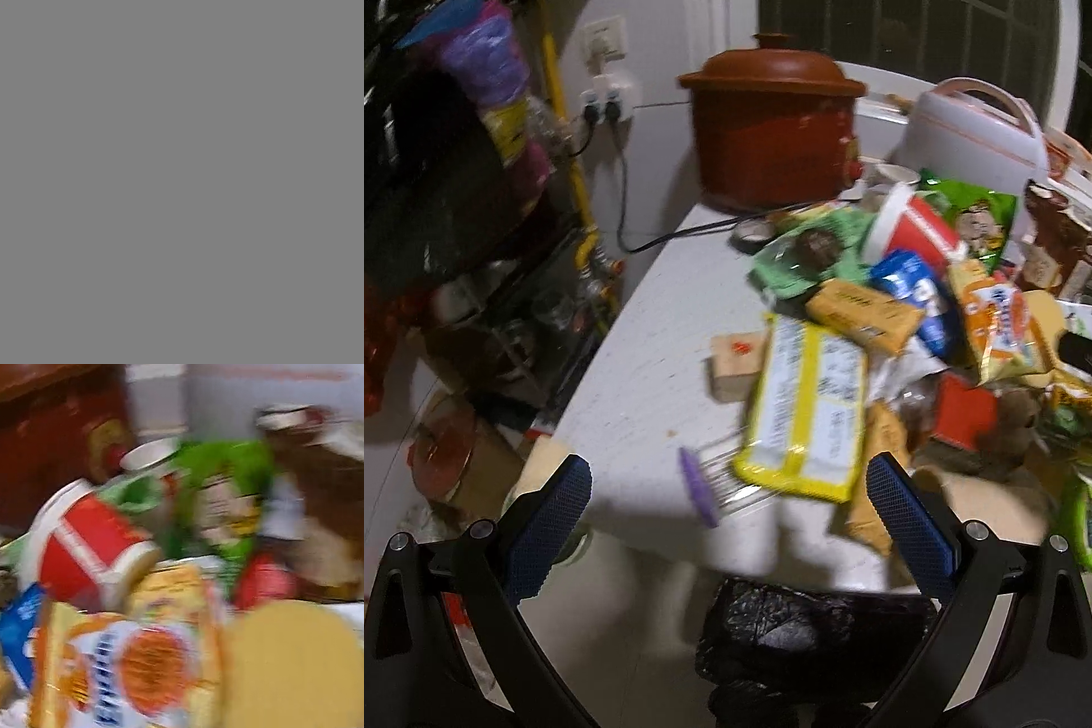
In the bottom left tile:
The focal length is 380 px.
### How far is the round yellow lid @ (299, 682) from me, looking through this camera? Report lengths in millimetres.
Approx. 174 millimetres

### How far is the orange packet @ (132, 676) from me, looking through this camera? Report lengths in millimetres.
Approx. 163 millimetres

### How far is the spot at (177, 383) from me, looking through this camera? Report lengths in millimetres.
Approx. 481 millimetres

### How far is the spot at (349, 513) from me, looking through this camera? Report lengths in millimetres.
Approx. 175 millimetres

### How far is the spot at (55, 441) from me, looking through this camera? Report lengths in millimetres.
Approx. 346 millimetres

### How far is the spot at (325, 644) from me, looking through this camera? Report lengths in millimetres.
Approx. 176 millimetres

